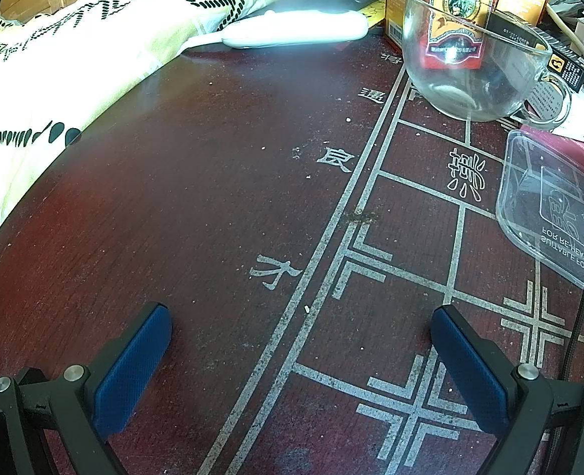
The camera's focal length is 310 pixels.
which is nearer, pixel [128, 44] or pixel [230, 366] pixel [230, 366]
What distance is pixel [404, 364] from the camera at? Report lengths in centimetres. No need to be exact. 11
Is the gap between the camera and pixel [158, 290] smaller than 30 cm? Yes.
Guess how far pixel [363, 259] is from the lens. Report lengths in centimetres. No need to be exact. 14
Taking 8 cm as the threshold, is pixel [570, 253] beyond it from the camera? Yes.
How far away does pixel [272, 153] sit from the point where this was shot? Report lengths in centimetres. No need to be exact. 18
